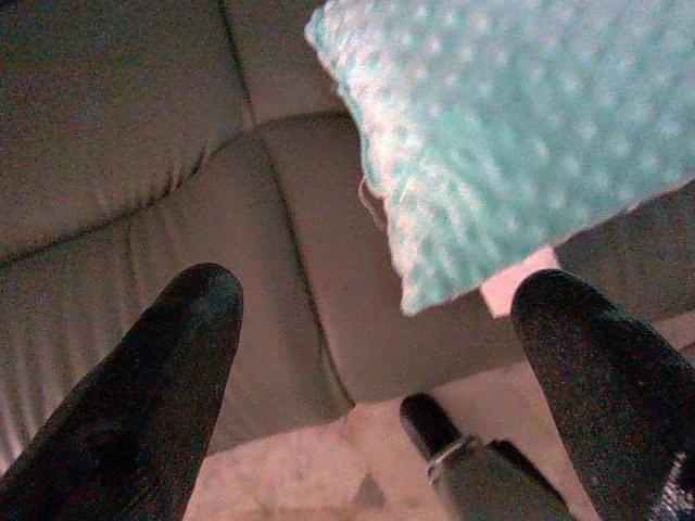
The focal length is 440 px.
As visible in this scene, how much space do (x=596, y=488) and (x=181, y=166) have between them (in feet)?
1.248

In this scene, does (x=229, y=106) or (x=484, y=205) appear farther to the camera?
(x=229, y=106)

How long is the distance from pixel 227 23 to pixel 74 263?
0.263 m

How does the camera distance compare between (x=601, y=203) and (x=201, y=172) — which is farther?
(x=201, y=172)

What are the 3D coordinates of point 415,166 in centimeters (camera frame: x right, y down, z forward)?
(3.6, -5.3, 24.8)

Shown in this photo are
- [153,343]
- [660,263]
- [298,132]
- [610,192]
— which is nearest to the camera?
[153,343]

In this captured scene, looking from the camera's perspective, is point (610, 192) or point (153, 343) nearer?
point (153, 343)

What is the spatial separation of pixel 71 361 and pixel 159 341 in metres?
0.343

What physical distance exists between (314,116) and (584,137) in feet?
0.707

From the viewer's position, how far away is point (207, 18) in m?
0.415

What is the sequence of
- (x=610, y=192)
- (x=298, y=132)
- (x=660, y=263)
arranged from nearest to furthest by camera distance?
(x=610, y=192) → (x=660, y=263) → (x=298, y=132)

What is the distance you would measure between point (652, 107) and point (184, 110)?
352mm

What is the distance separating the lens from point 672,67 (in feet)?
0.732

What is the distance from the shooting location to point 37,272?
380mm

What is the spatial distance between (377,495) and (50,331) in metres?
0.601

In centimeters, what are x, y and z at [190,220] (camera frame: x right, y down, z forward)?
(-13.5, -3.3, 36.9)

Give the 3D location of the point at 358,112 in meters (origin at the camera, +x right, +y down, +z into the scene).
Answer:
(0.005, -0.097, 0.287)

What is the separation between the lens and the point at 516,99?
23.0cm

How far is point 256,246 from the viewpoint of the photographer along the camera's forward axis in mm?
350

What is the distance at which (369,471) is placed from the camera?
0.761 metres

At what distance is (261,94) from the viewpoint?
38.9cm

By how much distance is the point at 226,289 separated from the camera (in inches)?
3.62

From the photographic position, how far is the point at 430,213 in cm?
24.8
